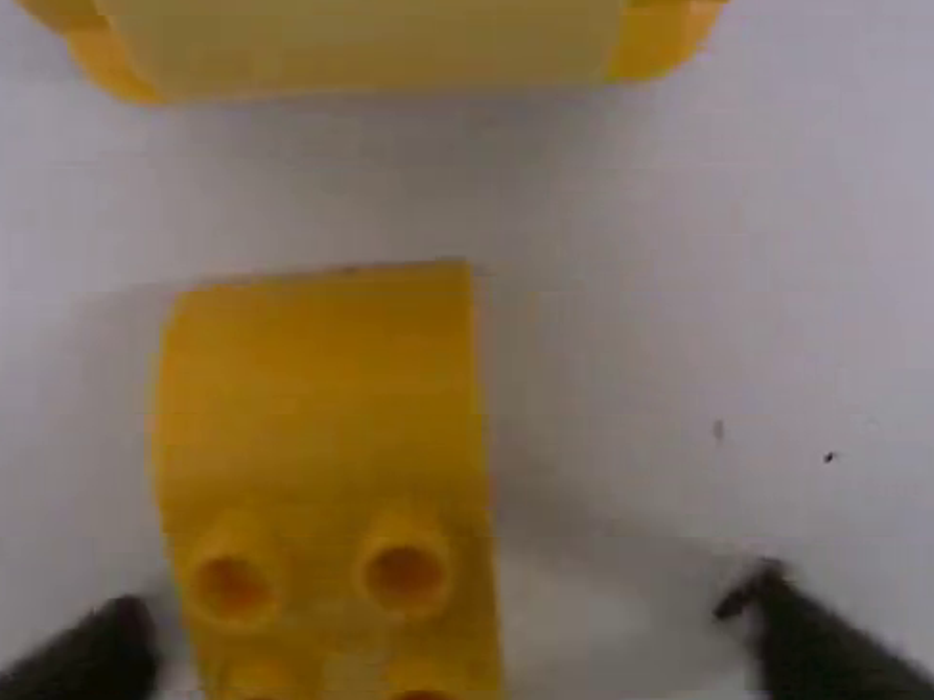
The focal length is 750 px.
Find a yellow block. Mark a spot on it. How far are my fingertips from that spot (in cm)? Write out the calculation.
Where the fingertips would meet: at (455, 631), depth ≈ 9.5 cm
Yellow block: at (330, 514), depth ≈ 6.8 cm
Forward = object depth − fingertip depth = 6.8 − 9.5 = -2.7 cm
Right of the fingertips ≈ -1.1 cm
Down from the fingertips ≈ -2.0 cm
Straight-line distance = √(forward² + right² + down²) = √((-2.7)² + (-1.1)² + (-2.0)²) = 3.5 cm
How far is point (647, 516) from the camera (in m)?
0.09
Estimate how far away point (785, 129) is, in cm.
7.9
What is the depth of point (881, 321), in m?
0.09
